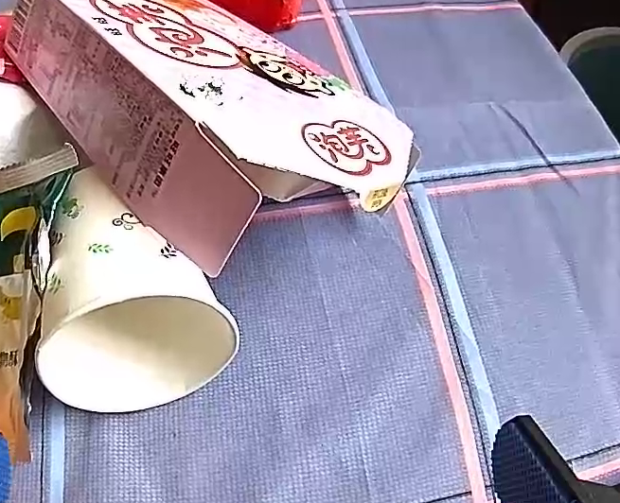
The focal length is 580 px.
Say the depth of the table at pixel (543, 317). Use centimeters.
Roughly 24.6 centimeters.

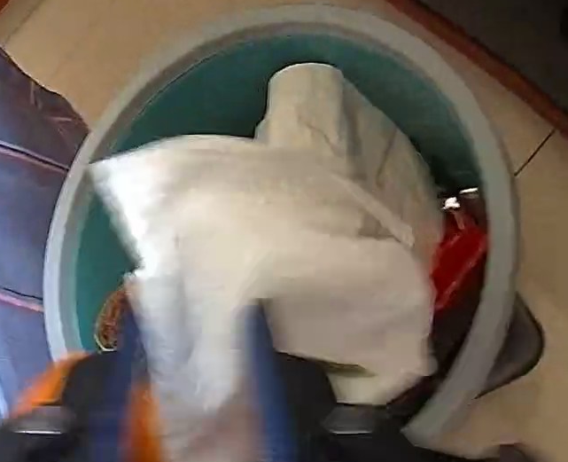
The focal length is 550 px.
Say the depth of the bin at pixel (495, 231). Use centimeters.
Roughly 18.6 centimeters.

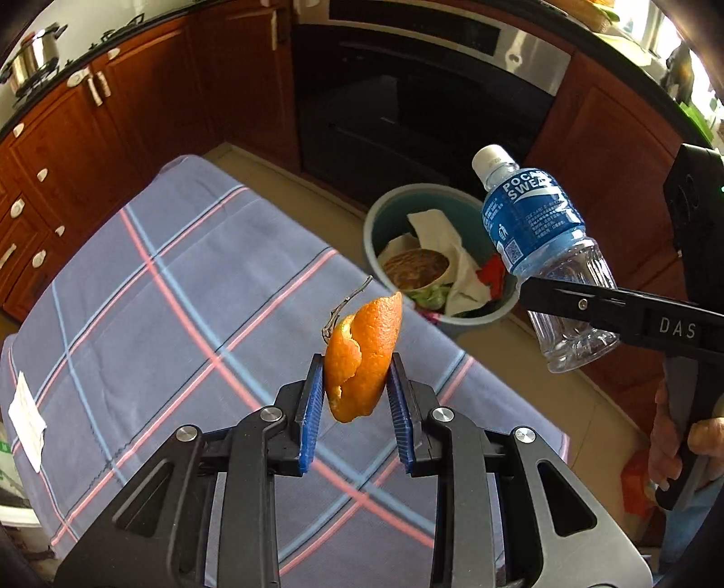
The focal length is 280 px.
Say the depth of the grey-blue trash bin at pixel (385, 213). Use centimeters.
Roughly 38.8 centimeters.

